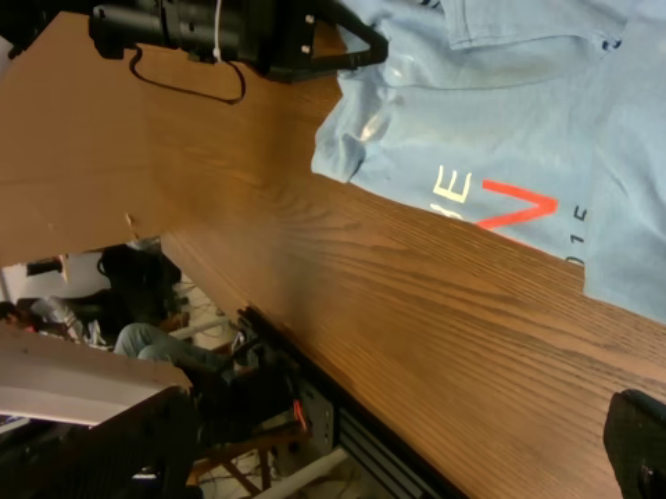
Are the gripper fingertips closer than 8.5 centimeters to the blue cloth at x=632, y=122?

No

